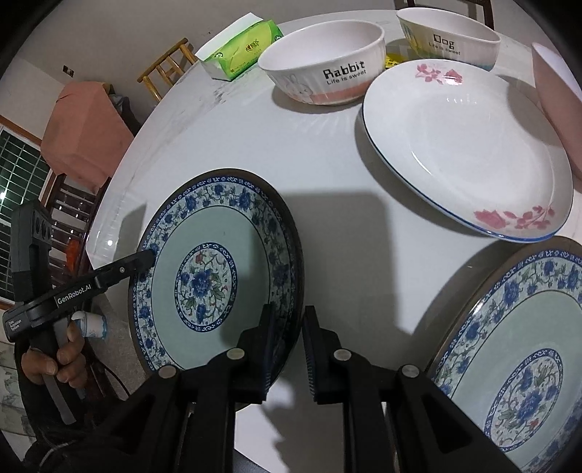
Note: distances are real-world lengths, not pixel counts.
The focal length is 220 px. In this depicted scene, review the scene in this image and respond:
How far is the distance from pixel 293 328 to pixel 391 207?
94 mm

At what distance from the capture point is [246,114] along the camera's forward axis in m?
0.22

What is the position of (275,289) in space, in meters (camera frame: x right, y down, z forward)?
(-0.007, 0.023, 0.137)

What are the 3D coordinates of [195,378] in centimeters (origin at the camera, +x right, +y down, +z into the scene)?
(-3.3, 4.5, 6.6)

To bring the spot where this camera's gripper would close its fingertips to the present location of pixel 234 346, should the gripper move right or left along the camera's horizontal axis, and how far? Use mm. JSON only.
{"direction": "left", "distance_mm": 38}

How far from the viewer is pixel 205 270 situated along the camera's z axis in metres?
0.17

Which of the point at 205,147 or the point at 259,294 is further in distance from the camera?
the point at 205,147

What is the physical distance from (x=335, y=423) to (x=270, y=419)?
45mm

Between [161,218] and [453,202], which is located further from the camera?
[161,218]

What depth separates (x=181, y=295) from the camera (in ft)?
0.58

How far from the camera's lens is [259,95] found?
0.749 ft

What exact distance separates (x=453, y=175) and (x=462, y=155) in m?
0.02

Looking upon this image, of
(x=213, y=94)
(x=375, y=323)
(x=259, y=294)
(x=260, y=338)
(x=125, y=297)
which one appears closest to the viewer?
(x=260, y=338)

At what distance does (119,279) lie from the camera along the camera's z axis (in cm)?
15.9

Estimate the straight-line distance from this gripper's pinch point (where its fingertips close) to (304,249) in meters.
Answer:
0.04

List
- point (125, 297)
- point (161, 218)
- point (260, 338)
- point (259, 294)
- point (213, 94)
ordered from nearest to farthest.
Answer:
point (260, 338) → point (259, 294) → point (161, 218) → point (125, 297) → point (213, 94)

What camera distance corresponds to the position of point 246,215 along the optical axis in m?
0.16

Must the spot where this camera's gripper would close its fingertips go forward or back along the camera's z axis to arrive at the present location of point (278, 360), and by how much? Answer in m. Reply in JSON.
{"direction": "back", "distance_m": 0.020}

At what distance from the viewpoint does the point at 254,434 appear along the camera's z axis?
0.400 feet

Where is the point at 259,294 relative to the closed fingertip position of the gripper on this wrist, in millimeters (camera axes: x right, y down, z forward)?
(-19, -8, 16)

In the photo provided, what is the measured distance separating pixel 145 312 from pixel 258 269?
0.453ft

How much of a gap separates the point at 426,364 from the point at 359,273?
6.8cm

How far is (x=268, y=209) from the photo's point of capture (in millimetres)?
147

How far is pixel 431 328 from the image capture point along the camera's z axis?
100 mm

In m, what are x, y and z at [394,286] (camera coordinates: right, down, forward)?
(0.061, 0.020, 0.116)
